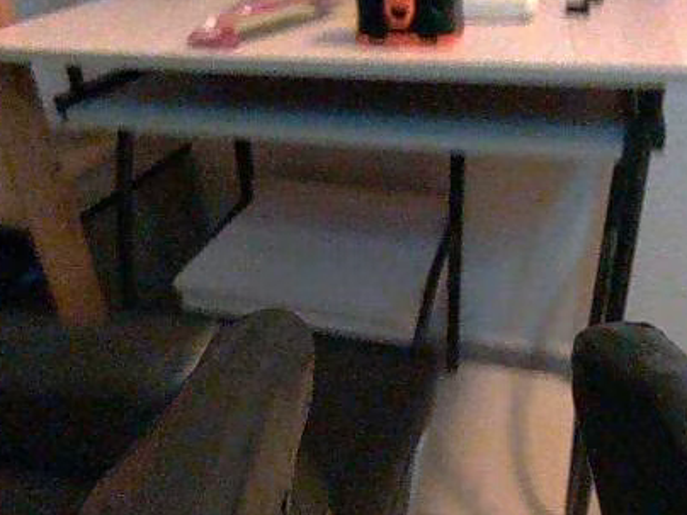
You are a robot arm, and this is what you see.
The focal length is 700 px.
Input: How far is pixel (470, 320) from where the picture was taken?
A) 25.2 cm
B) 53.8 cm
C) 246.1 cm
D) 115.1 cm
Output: D) 115.1 cm
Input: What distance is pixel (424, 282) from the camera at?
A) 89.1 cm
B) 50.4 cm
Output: A) 89.1 cm
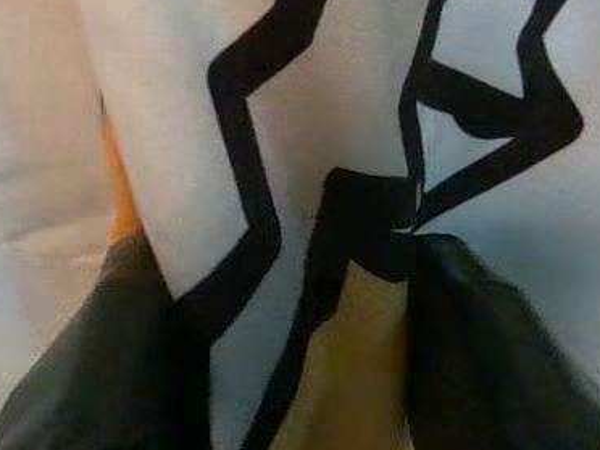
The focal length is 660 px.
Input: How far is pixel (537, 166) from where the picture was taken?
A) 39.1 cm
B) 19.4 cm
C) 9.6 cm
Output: C) 9.6 cm
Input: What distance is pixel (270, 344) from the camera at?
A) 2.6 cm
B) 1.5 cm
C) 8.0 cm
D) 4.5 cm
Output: C) 8.0 cm
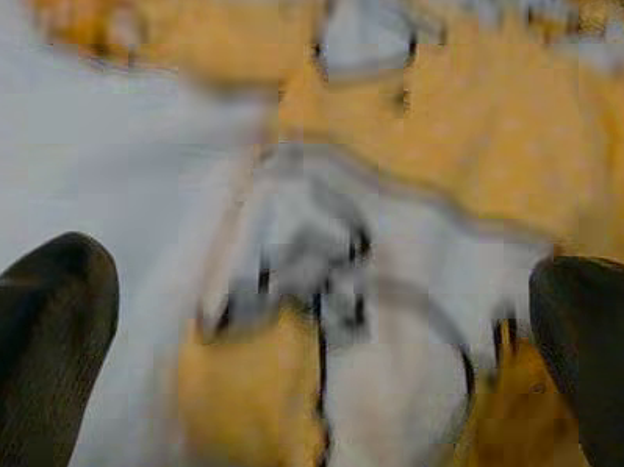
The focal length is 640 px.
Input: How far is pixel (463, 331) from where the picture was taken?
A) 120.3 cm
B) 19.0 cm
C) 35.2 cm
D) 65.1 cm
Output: C) 35.2 cm
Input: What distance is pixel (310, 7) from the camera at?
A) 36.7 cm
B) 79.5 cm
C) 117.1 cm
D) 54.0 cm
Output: D) 54.0 cm
